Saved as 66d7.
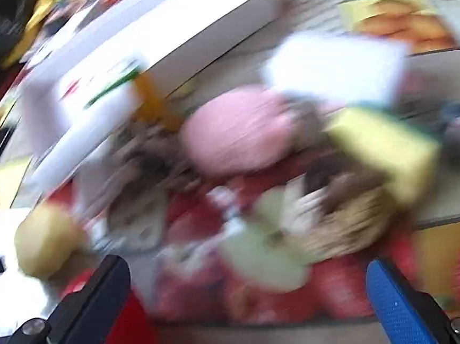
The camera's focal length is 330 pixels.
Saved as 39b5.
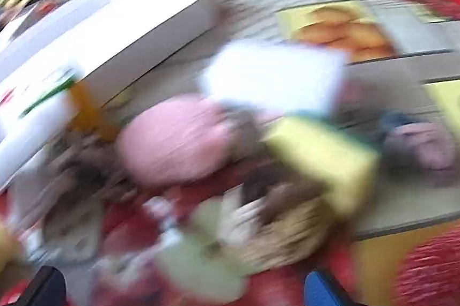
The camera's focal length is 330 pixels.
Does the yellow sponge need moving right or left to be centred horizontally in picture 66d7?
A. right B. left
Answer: B
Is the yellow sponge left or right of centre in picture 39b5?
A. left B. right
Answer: B
